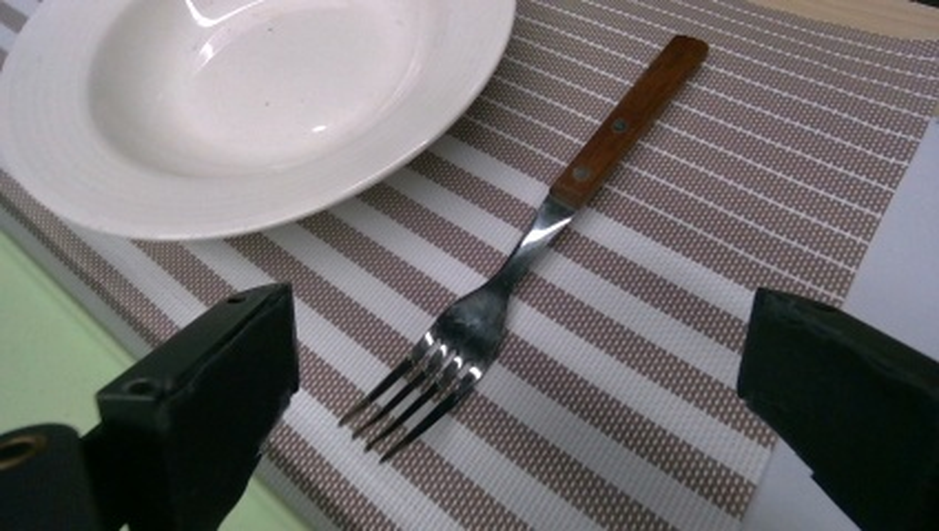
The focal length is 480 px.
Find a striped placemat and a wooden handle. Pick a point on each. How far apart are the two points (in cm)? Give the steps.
Striped placemat: at (605, 436), depth ≈ 14.6 cm
Wooden handle: at (674, 67), depth ≈ 19.5 cm
Offset across the image ≈ 13.9 cm
Depth offset = 19.5 − 14.6 = 4.9 cm
Distance = √(offset across the image² + depth offset²) = √(13.9² + 4.9²) = 14.7 cm
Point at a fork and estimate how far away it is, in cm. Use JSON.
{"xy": [448, 361], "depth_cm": 16.1}
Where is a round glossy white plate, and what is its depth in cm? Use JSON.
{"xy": [204, 116], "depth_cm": 21.7}
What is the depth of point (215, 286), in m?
0.18
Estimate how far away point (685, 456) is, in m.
0.14
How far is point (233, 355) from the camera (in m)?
0.07
